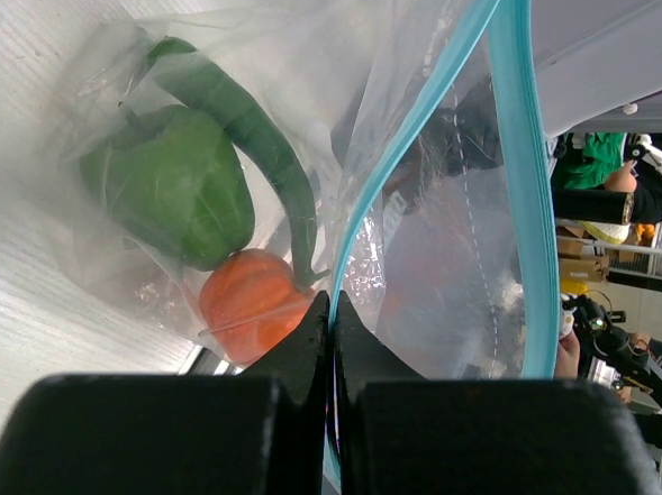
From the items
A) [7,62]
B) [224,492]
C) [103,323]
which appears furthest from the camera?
[103,323]

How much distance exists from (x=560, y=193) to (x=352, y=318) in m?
0.908

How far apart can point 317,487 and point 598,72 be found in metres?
0.345

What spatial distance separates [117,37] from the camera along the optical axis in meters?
0.247

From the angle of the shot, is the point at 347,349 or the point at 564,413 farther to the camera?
the point at 347,349

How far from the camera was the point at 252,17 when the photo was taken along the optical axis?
31.5 centimetres

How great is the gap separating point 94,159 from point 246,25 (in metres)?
0.151

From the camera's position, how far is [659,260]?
358.5cm

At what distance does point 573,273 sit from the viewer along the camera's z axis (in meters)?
3.793

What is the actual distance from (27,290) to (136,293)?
0.191ft

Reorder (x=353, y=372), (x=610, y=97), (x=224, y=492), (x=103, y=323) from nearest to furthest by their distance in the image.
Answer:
(x=224, y=492) < (x=353, y=372) < (x=103, y=323) < (x=610, y=97)

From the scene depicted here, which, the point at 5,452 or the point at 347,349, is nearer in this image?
the point at 5,452

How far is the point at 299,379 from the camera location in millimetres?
77

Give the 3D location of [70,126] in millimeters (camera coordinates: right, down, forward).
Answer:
(-140, -65, 235)

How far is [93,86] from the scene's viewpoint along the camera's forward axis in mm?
241

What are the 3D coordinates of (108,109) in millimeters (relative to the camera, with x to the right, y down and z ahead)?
(-123, -76, 241)

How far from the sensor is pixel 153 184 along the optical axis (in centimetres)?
21.5

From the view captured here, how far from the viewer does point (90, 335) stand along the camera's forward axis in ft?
0.860

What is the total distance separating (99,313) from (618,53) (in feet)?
1.234

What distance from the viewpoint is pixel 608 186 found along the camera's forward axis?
4.166 feet

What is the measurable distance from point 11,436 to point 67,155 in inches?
9.63

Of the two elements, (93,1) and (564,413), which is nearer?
(564,413)

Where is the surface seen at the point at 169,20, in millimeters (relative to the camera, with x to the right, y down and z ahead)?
(-100, -140, 269)
